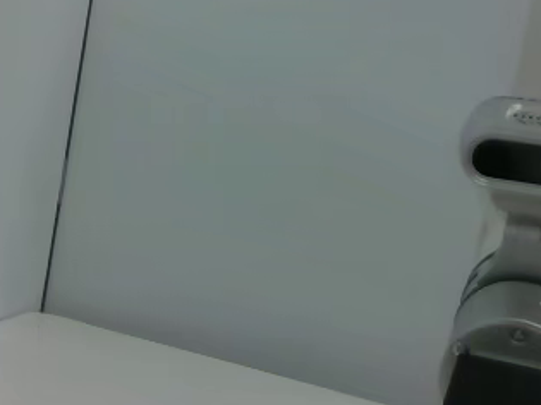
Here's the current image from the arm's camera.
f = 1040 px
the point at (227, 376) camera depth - 91.2 centimetres
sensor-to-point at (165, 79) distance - 97.0 centimetres
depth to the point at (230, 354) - 97.0 centimetres
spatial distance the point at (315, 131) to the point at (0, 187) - 28.3 centimetres
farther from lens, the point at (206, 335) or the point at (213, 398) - The point at (206, 335)
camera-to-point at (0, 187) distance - 88.6 centimetres
